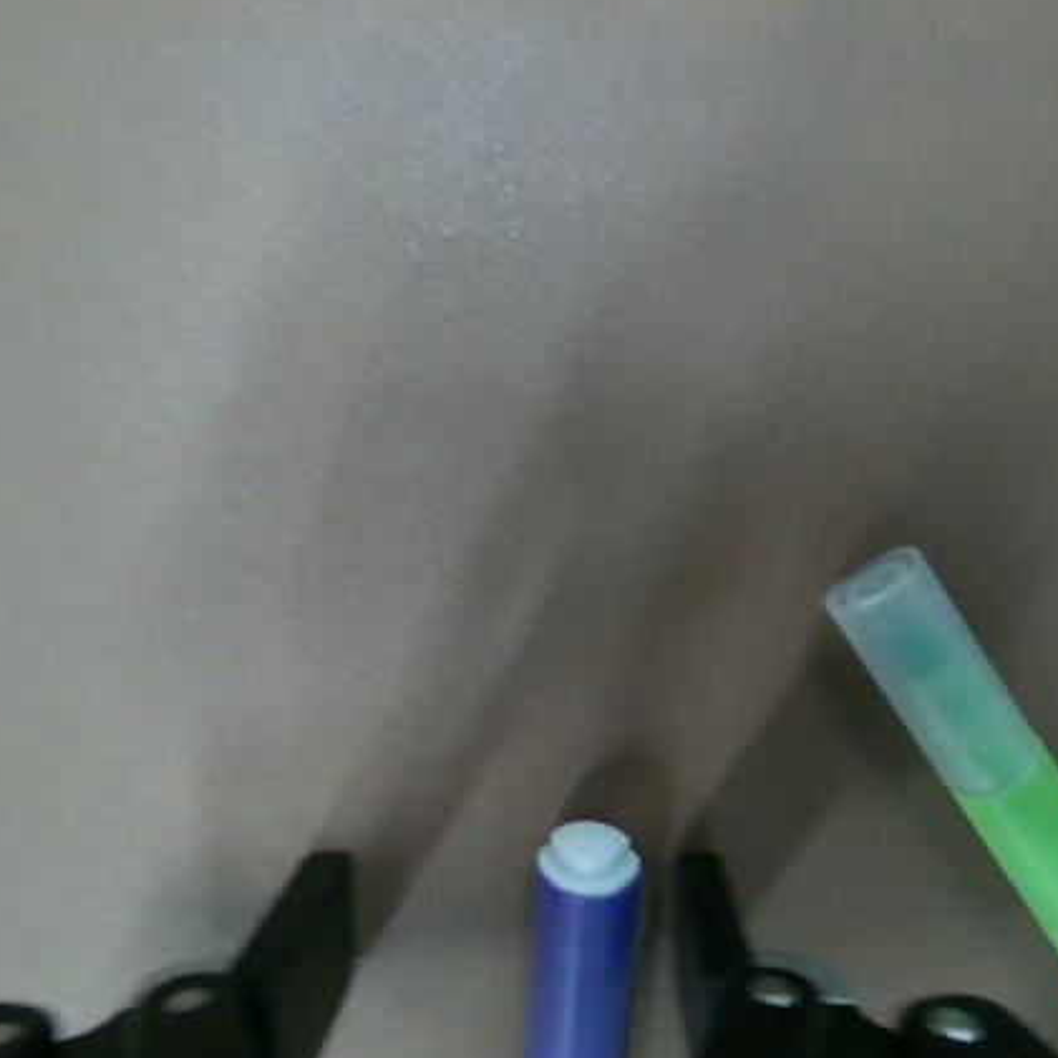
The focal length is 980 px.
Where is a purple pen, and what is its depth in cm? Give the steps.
Location: (590, 991)
Endpoints: (531, 972), (634, 978)
Apparent size = √((634 - 531)² + (978 - 972)²) = 103 px
Real size ≈ 1.5 cm
Distance = focal length · real size / apparent size = 980 · 1.5 / 103 = 14.3 cm
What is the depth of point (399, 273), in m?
0.135
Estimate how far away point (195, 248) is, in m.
0.134
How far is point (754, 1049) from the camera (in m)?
0.103
